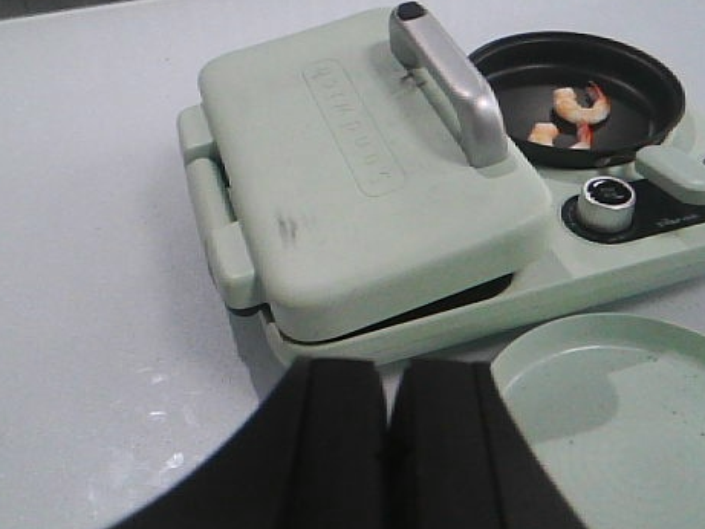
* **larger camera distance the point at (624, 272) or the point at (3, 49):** the point at (3, 49)
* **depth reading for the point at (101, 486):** 16.6 inches
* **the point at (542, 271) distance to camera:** 17.3 inches
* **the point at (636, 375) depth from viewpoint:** 17.8 inches
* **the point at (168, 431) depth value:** 17.5 inches
